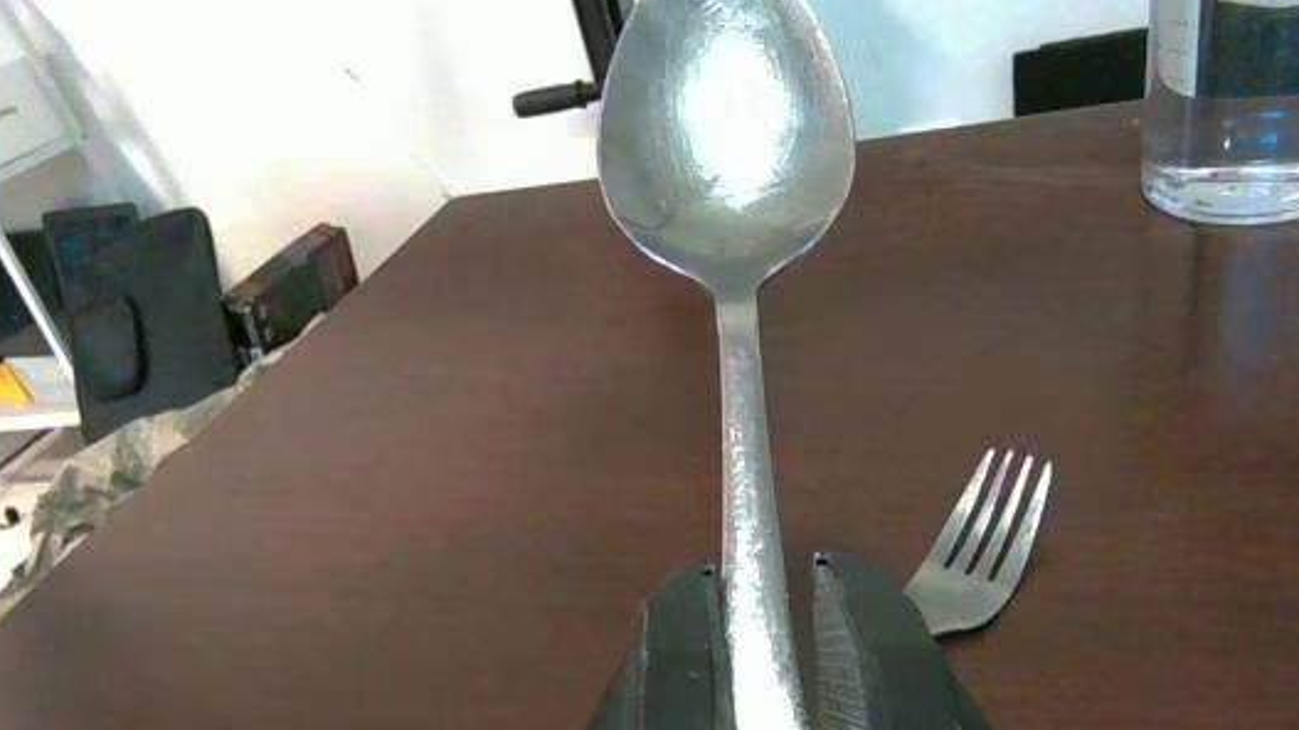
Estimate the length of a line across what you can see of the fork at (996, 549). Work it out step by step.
True size ≈ 2.3 cm
Edges: (947, 520), (1027, 568)
Apparent size = √((1027 - 947)² + (568 - 520)²) = 93 px
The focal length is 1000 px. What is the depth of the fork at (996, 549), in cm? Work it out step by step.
Depth = focal length · true size / apparent size = 1000 · 2.3 / 93 = 24.7 cm
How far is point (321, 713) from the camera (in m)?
0.250
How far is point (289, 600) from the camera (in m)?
0.297
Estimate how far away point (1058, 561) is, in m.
0.228
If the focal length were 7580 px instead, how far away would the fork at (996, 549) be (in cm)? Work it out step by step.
Depth = focal length · true size / apparent size = 7580 · 2.3 / 93 = 187.5 cm
